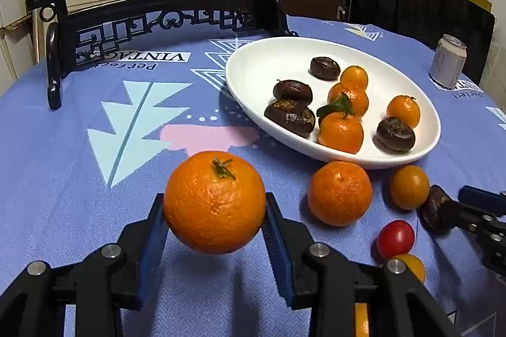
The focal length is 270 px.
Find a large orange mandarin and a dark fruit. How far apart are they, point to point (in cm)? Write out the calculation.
Large orange mandarin: pixel (214, 199), depth: about 9.5 cm
Dark fruit: pixel (293, 115), depth: about 22.1 cm
Difference in the image plane: about 7.7 cm
Depth difference = 22.1 - 9.5 = 12.6 cm
Straight-line distance = sqrt(difference in the image plane^2 + depth difference^2) = sqrt(7.7^2 + 12.6^2) = 14.8 cm
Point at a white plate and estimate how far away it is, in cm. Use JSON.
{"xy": [255, 66], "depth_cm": 32.1}
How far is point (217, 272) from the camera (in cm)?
15.0
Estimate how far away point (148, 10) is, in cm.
34.6
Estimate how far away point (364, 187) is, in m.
0.151
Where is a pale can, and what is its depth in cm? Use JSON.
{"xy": [441, 69], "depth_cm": 34.4}
